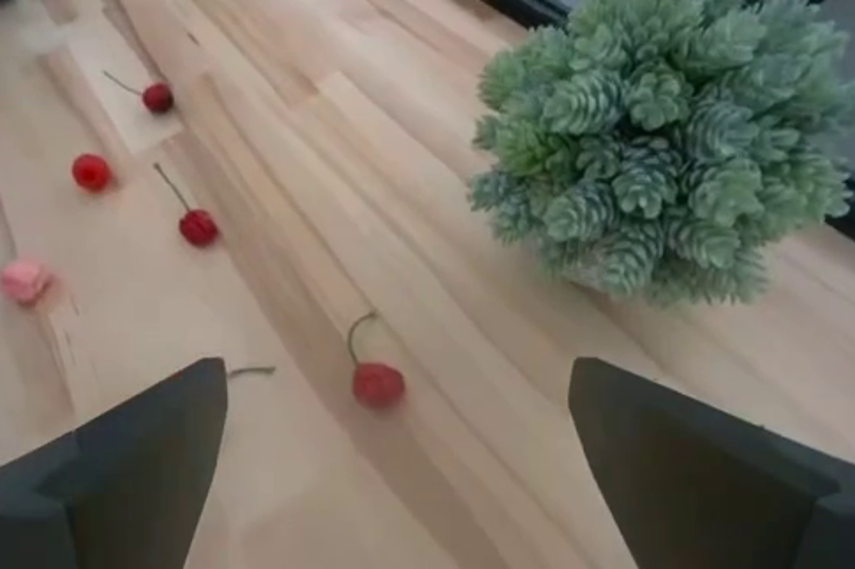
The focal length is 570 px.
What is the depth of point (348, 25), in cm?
45.7
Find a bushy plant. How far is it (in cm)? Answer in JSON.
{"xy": [669, 125], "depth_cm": 19.8}
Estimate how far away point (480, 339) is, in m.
0.291
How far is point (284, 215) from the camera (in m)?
0.353
